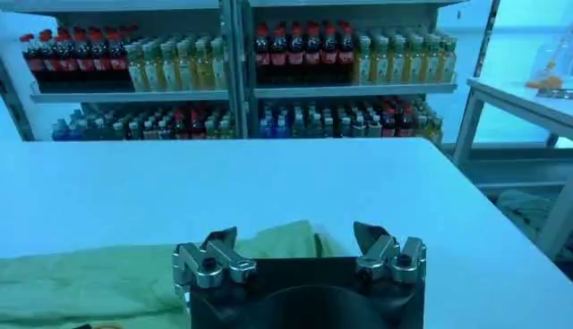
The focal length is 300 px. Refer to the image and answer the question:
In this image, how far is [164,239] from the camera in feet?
1.233

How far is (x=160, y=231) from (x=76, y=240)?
0.345 feet

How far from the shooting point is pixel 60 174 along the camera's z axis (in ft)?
1.725

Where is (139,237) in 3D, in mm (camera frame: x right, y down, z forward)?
(-193, 86, 377)

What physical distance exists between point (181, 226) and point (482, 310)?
36.0 centimetres

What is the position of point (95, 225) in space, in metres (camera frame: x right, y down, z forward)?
(-0.262, 0.074, 0.395)

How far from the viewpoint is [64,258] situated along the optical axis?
13.62 inches

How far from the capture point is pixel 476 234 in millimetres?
378

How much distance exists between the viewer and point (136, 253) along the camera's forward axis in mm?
348

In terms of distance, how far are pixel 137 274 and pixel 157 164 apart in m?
0.259

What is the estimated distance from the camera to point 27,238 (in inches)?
15.58

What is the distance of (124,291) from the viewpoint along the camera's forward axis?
310 millimetres

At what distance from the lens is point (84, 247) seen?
0.364 metres

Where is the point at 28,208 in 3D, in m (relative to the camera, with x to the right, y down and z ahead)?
(-0.398, 0.058, 0.445)

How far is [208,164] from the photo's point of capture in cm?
53.4
